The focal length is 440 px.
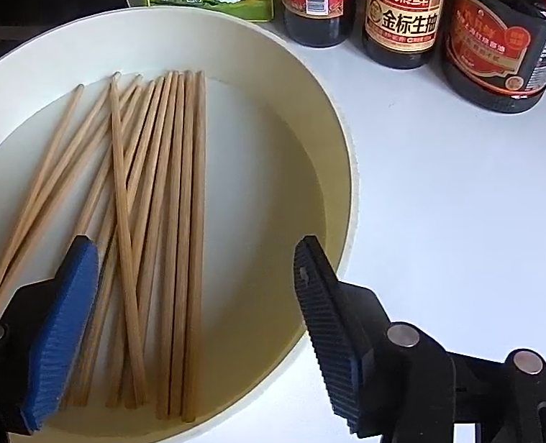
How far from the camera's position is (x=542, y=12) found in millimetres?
229

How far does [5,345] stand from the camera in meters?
0.069

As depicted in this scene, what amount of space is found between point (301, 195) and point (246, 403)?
0.139 m

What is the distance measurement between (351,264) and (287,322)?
62 mm

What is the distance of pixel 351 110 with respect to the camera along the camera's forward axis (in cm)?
32.7

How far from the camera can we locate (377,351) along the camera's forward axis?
0.257ft

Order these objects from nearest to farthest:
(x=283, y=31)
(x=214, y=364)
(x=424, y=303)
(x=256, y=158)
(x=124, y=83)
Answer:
(x=214, y=364), (x=424, y=303), (x=256, y=158), (x=124, y=83), (x=283, y=31)

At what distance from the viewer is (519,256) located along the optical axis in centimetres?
26.7

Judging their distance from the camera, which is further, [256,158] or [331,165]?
[256,158]

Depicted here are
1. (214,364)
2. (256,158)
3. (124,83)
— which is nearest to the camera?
(214,364)

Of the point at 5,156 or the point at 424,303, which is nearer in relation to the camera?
the point at 424,303

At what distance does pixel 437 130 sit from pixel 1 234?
0.325m

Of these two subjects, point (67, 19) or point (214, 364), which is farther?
point (67, 19)

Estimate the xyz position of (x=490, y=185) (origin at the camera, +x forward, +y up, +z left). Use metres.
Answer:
(0.292, 0.020, -0.159)

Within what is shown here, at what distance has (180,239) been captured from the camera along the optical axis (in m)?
0.256

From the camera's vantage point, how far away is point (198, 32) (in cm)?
28.2

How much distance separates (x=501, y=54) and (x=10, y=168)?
37.1 cm

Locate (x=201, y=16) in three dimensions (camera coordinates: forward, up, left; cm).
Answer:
(27.0, 13.7, 4.6)

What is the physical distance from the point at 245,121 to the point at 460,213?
161 mm

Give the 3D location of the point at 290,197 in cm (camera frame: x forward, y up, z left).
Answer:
(26.9, 1.4, -1.1)

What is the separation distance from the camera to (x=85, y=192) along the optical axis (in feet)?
0.907

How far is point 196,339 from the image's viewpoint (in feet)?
0.757

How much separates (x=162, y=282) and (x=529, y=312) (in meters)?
0.232
